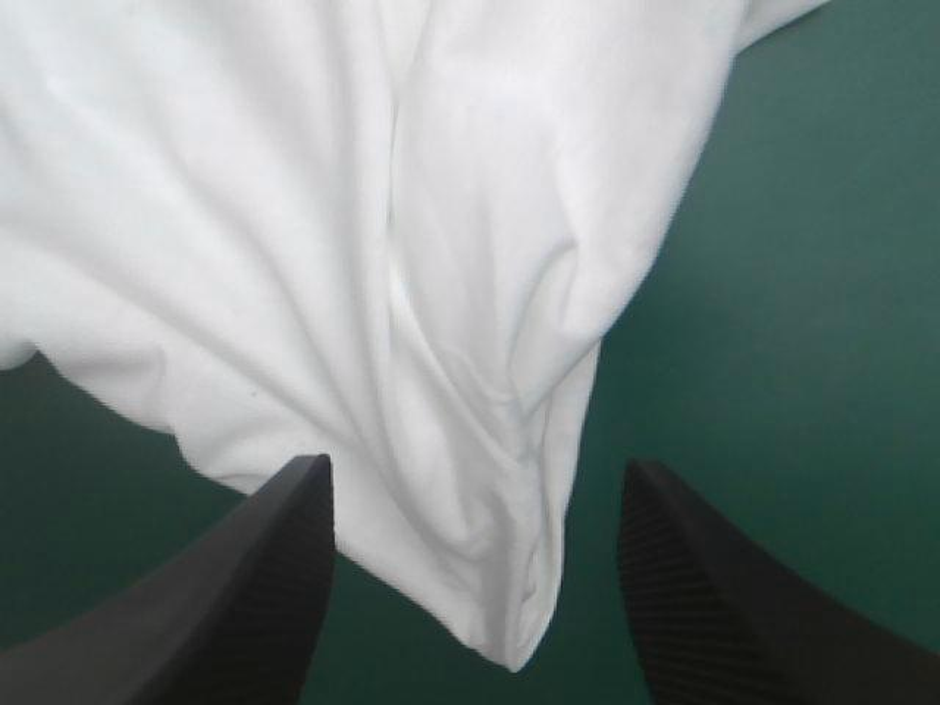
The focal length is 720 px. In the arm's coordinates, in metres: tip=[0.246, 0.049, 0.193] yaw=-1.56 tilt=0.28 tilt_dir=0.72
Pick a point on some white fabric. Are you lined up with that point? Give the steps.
White fabric: pixel (350, 228)
Where the gripper would land: (526, 394)
Offset right in the image: about -0.056 m
Offset up in the image: about 0.044 m
Image right, in the arm's axes = (cos(yaw), sin(yaw)) = (cos(-1.56), sin(-1.56)) = (0.011, -1.000)
Image up, in the arm's axes = (-sin(yaw), cos(yaw)) = (1.000, 0.011)
Move = offset right * image right + offset up * image up = -0.056 * (0.011, -1.000) + 0.044 * (1.000, 0.011) = (0.043, 0.056) m
New position = tip + move = (0.246, 0.049) + (0.043, 0.056) = (0.289, 0.105) m
Distance to move = sqrt(0.043^2 + 0.056^2) = 0.071 m
Lined up (within 0.02 m)? 0.071 >= 0.02, so no
